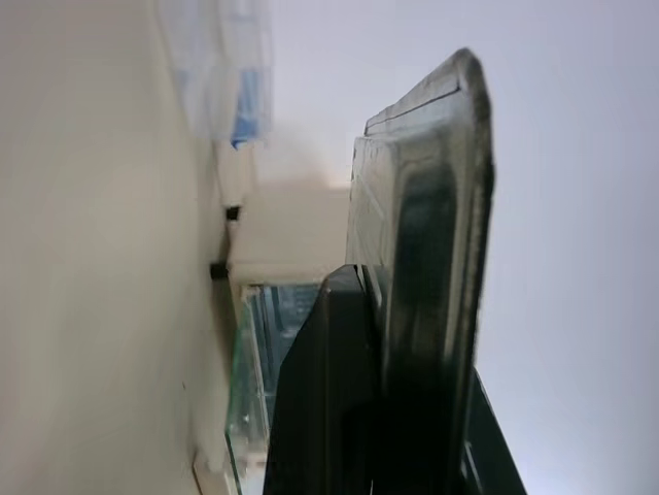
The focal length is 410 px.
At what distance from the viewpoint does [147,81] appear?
0.777ft

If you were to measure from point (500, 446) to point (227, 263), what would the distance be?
1.164ft

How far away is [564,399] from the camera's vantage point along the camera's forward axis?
803 mm

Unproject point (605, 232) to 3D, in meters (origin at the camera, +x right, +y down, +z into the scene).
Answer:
(0.512, -0.030, 0.742)

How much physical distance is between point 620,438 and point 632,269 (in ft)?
1.18

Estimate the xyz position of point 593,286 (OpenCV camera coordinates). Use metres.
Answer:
(0.497, 0.070, 0.755)

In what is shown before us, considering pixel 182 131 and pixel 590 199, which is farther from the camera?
pixel 590 199

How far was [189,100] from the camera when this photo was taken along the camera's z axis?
296mm

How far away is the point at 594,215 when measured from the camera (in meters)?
0.74

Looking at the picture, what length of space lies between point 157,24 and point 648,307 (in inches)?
35.91

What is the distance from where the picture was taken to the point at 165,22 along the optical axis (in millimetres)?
254

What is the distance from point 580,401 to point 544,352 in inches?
5.47

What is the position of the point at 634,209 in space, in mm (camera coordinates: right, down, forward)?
(563, -72, 738)

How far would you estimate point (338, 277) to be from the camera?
8.3cm

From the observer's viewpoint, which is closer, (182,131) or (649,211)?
(182,131)

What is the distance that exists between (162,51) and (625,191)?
31.86 inches

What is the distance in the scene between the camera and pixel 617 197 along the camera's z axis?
737mm

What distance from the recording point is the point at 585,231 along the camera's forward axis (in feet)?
2.44

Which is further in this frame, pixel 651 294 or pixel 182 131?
pixel 651 294

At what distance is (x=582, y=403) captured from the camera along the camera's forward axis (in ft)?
2.64

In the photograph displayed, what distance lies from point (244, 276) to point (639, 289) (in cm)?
76.1
